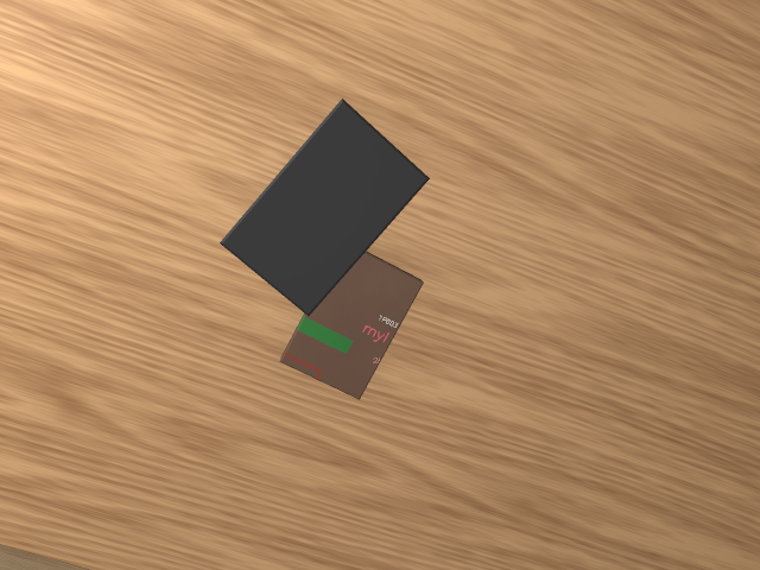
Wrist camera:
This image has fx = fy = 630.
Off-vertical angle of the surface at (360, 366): 90°
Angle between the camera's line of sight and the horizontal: 78°
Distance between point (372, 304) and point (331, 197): 0.18 m
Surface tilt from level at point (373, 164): 0°
